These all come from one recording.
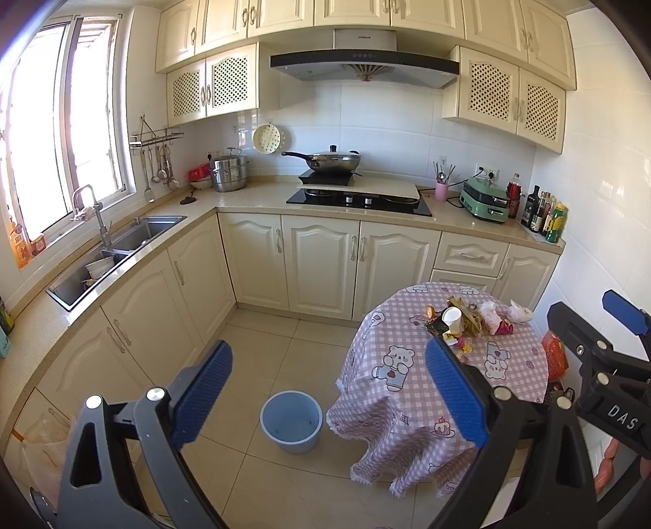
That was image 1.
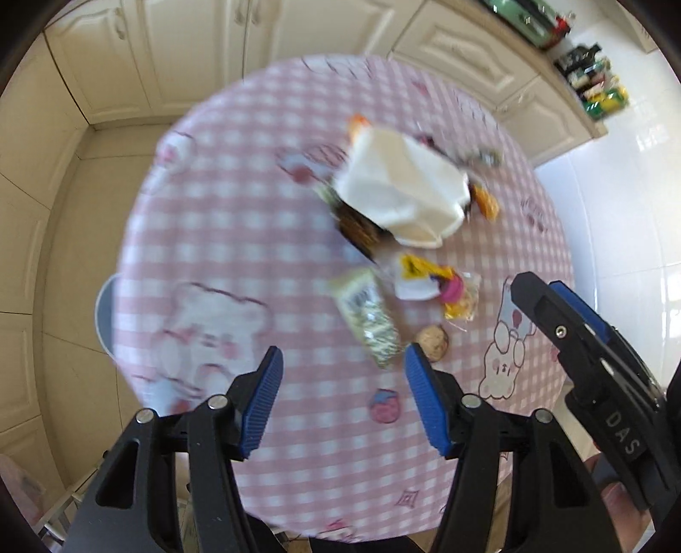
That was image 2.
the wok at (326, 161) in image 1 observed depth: 1.24m
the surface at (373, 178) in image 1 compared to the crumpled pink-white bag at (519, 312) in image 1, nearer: the crumpled pink-white bag at (519, 312) in image 1
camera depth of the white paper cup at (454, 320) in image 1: 0.57m
